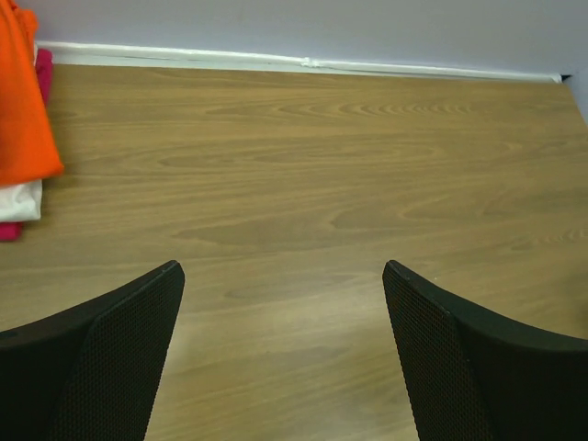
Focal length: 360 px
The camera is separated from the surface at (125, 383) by 10.0cm.
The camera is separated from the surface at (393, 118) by 54.3cm.
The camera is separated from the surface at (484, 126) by 58.9cm.
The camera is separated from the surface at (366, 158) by 50.4cm.
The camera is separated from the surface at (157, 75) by 46.3cm.
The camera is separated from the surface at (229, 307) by 38.8cm.
